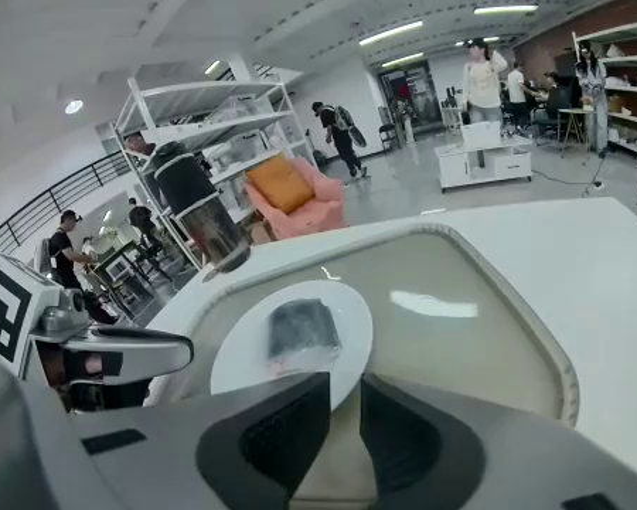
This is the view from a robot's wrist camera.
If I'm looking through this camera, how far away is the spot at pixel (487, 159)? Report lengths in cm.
184cm
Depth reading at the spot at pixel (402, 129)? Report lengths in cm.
509cm
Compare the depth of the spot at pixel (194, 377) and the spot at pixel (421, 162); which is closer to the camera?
The spot at pixel (194, 377)
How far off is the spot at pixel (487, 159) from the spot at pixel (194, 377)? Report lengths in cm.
285cm
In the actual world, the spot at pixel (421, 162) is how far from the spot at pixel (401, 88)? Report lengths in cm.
351cm
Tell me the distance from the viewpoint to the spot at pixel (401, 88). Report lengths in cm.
496cm
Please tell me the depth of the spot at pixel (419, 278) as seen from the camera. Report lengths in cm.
19cm
